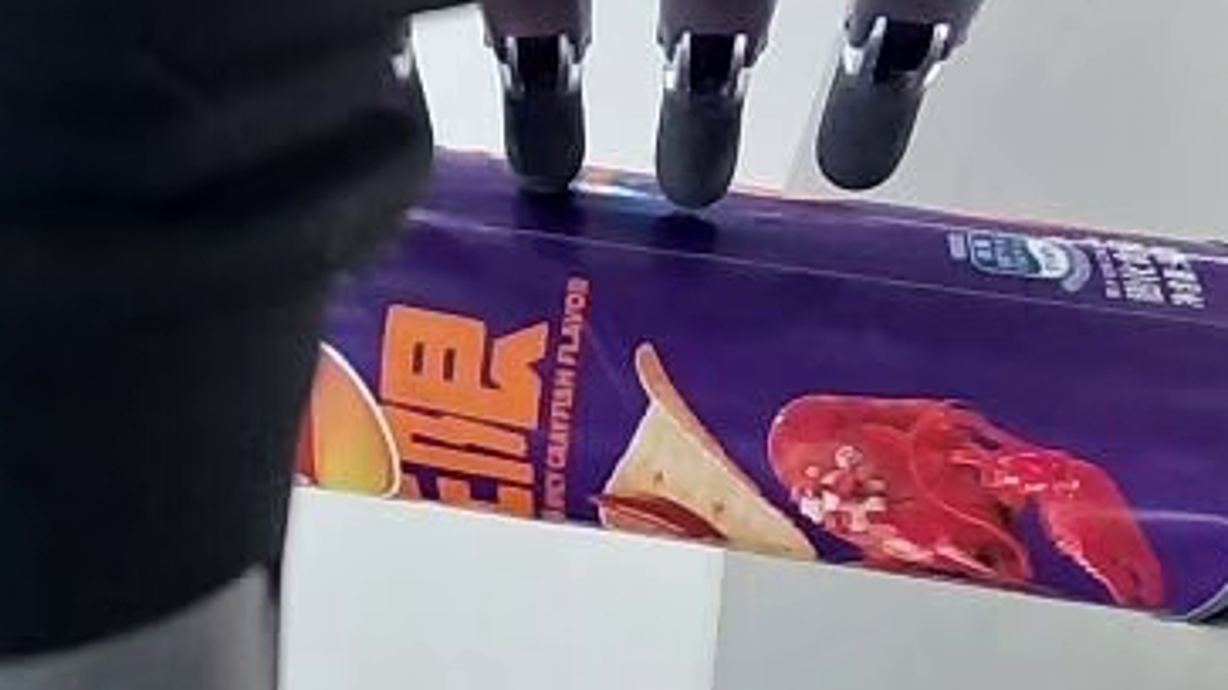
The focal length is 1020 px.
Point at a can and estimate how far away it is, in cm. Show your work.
Position in the image: (921, 394)
Opposite edges: (787, 554), (841, 203)
Span in pixels = sqrt((841 - 787)^2 + (554 - 203)^2) = 355 px
Real span: about 5.5 cm
Distance = focal length * real span / span in pixels = 1020 * 5.5 / 355 = 15.8 cm
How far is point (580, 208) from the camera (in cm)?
15.8
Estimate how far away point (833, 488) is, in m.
0.155
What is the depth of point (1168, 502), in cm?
15.2
